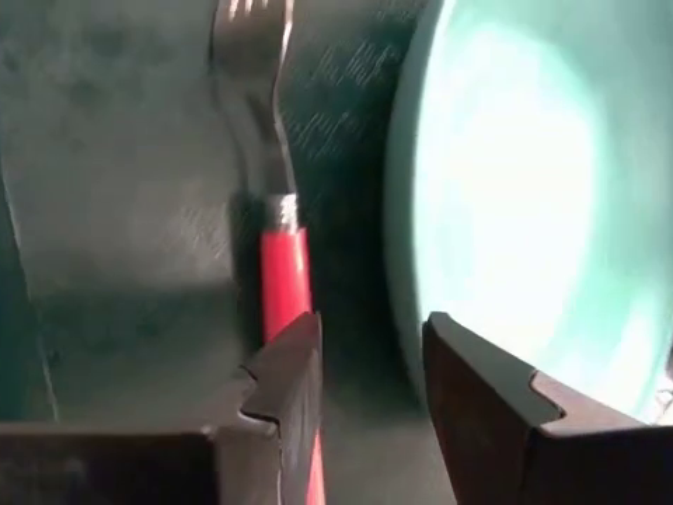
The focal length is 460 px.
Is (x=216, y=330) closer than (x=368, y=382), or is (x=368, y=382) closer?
(x=216, y=330)

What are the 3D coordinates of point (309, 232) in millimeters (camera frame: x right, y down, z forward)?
(-9, -6, 144)

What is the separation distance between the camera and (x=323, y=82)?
144 mm

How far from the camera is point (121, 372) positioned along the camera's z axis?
4.37 inches

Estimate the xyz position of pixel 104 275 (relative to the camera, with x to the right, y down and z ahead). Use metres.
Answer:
(-0.055, 0.005, 0.107)

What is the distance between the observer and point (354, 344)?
158 mm

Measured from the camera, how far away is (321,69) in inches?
5.64

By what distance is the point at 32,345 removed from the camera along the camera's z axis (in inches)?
3.90

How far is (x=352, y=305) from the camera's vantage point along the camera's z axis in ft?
0.513

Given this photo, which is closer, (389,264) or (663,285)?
(389,264)

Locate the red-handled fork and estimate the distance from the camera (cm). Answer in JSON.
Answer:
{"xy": [285, 274], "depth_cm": 12.7}

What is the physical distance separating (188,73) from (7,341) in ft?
0.246

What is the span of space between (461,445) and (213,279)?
0.076 meters

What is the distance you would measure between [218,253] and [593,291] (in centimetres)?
21.6

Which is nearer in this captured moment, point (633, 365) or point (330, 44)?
point (330, 44)

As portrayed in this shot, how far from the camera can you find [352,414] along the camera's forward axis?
0.160 metres

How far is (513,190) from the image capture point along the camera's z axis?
0.677 feet

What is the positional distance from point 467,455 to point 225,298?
2.98 inches
